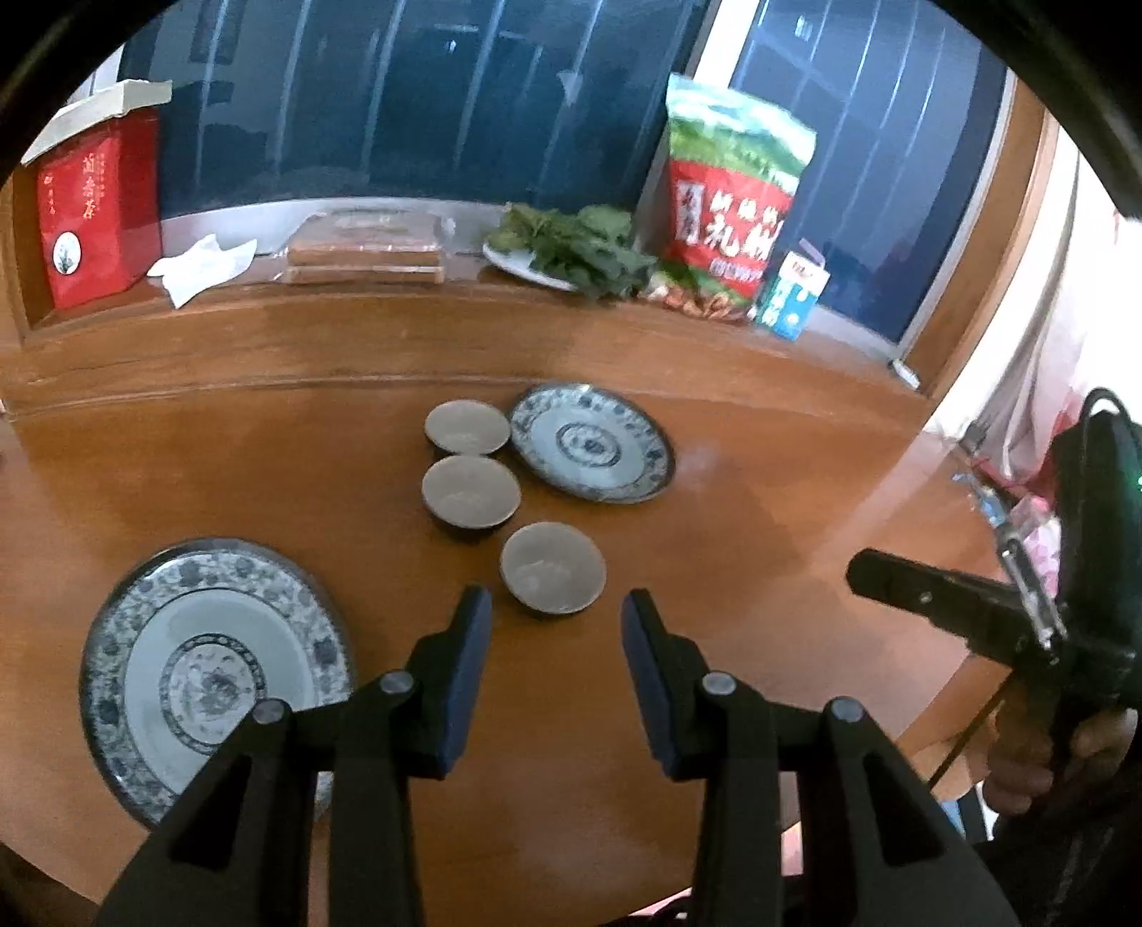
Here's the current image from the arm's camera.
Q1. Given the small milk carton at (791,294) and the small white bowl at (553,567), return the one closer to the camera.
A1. The small white bowl

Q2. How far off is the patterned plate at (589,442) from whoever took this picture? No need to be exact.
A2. Roughly 37 cm

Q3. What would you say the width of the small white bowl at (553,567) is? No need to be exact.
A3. Roughly 6 cm

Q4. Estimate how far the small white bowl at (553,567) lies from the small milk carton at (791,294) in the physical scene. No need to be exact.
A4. Roughly 46 cm

